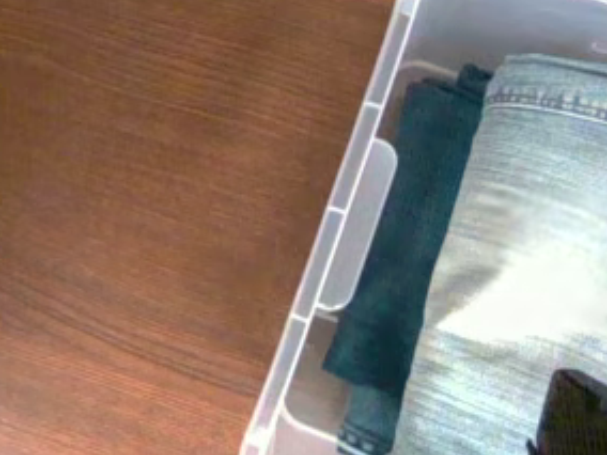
Q: how far away is the darker garment located at (411, 240) from the camera in this shot
A: 391 mm
Q: Would you say the point at (204, 413) sits under 250 mm away from the camera? Yes or no?
A: no
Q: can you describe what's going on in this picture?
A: a clear plastic bin sits on a brown wood-grain surface, with folded denim inside. one piece is a faded light blue and next to it is a darker blue-teal one. a bit of something black pokes in at the bottom right corner.
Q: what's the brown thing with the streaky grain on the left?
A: it's a wooden surface, like a tabletop or floor.
Q: Quick one: depth of the point at (486, 157)?
A: 368 mm
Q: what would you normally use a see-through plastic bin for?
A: storing and organizing things
